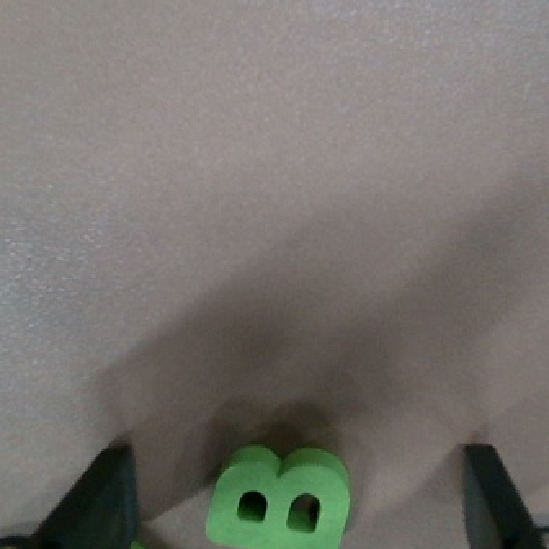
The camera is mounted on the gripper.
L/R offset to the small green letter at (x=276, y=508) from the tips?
Around 4 mm to the left.
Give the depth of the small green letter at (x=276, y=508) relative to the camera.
Roughly 141 mm.
